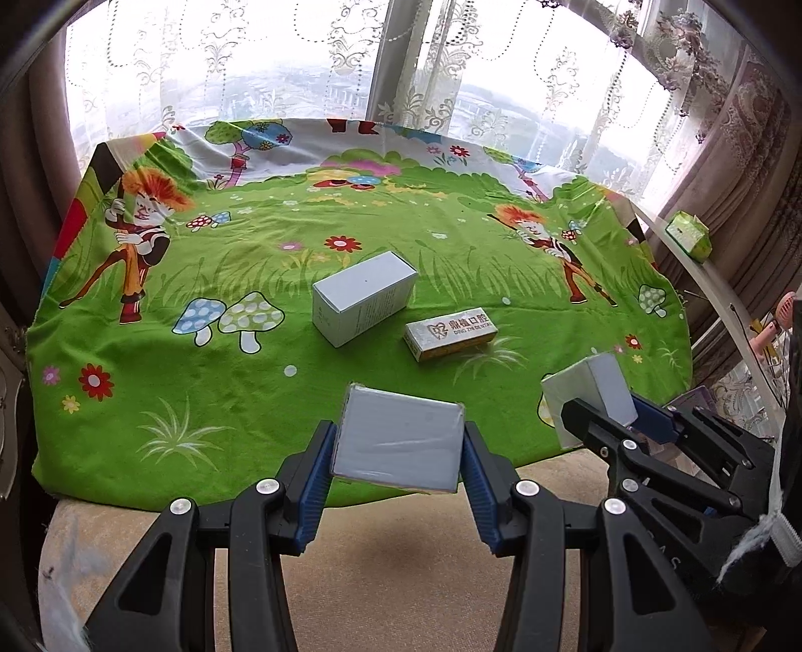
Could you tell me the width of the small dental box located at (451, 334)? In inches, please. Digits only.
1.3

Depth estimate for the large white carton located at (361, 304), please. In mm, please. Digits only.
222

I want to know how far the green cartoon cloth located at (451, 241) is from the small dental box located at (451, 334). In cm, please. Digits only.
17.7

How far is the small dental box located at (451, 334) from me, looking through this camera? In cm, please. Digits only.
25.0

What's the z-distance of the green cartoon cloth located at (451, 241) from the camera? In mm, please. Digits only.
374

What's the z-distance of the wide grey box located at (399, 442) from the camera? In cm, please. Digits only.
10.0

